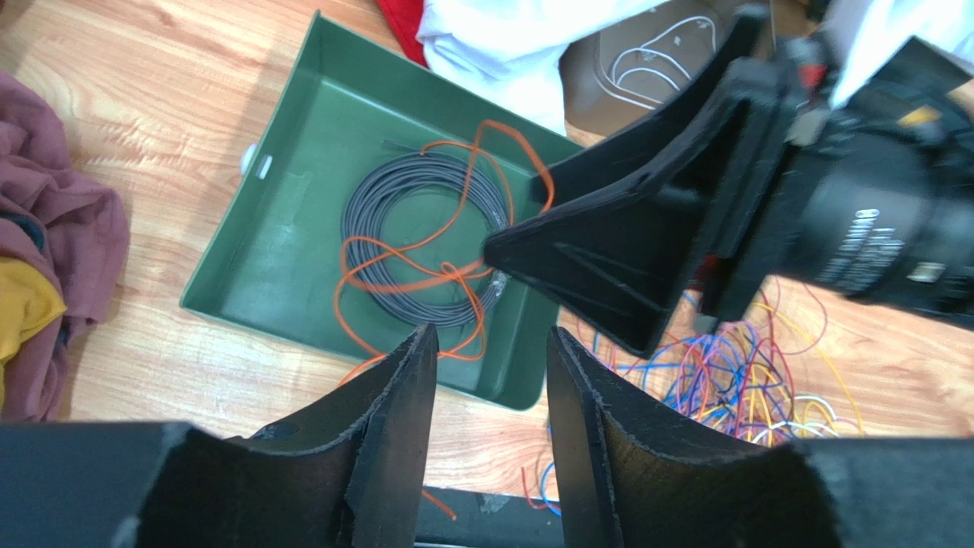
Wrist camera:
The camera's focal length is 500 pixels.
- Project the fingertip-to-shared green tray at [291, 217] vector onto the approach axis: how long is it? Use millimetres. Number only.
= 153
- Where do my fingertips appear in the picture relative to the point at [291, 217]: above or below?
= below
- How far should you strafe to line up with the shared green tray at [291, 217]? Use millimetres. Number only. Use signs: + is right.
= -132
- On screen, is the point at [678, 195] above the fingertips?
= yes
